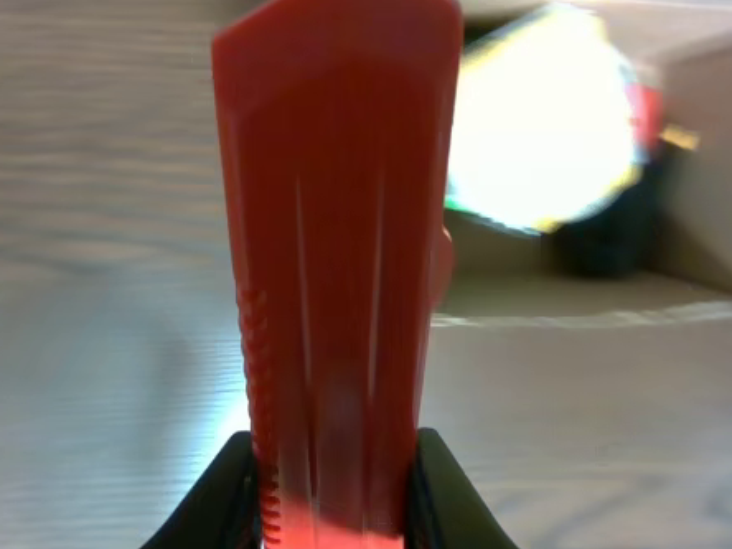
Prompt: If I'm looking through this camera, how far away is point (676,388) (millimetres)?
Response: In this image, the depth of point (676,388) is roughly 403 millimeters.

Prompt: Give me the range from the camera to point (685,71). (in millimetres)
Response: Relative to the camera, point (685,71) sits at a depth of 321 millimeters.

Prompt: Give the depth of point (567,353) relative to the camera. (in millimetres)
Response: In camera coordinates, point (567,353) has a depth of 378 millimeters.

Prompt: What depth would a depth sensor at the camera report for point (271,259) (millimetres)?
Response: Judging by eye, point (271,259) is 61 millimeters from the camera.

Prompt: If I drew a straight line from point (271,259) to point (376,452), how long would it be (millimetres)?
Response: The Euclidean distance from point (271,259) to point (376,452) measures 32 millimeters.

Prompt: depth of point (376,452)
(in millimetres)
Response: From where the picture was taken, point (376,452) is about 75 millimeters away.

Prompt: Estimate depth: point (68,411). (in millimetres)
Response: The depth at point (68,411) is 311 millimeters.

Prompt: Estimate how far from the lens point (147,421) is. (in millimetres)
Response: The camera's distance to point (147,421) comes out to 323 millimeters.

